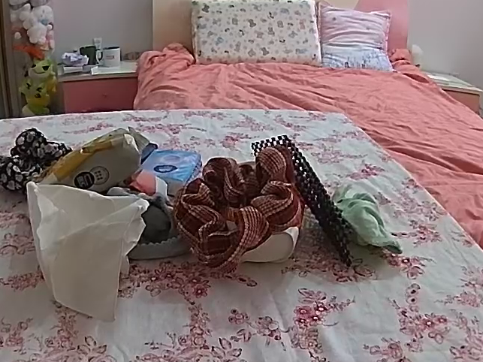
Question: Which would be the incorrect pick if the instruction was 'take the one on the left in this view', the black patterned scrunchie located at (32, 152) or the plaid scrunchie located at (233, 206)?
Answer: the plaid scrunchie

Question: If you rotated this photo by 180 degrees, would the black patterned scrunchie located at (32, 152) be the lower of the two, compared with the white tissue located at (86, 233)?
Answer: yes

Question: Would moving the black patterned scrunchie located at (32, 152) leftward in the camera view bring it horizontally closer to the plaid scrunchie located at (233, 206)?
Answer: no

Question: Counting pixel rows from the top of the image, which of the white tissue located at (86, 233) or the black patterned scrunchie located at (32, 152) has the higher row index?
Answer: the white tissue

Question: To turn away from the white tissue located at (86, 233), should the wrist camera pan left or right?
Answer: right

